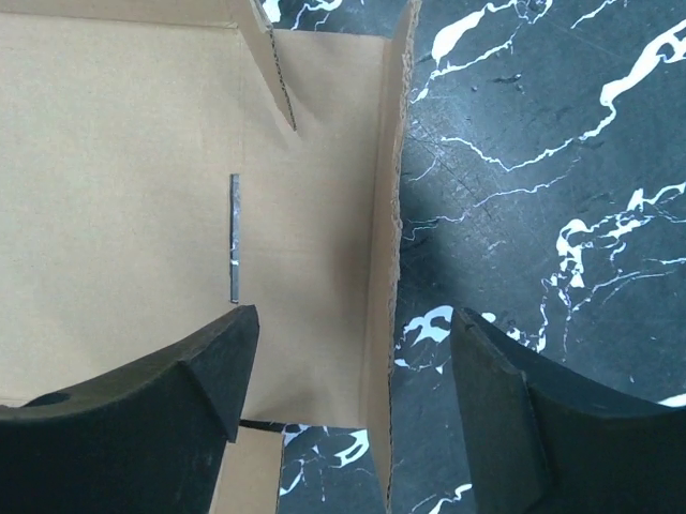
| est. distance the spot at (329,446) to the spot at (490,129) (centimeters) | 17.0 |
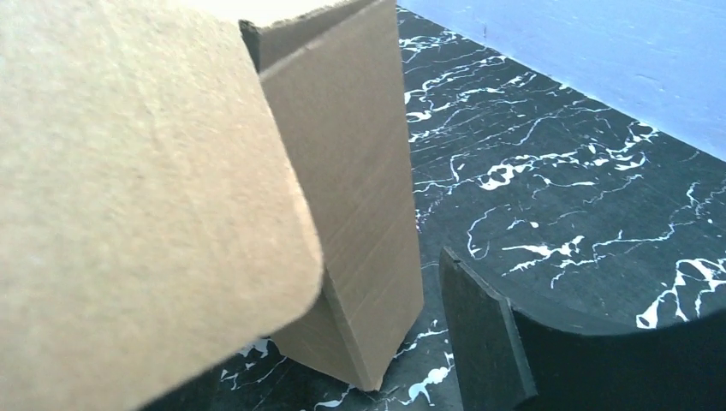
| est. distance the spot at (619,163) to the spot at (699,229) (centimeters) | 8.7 |
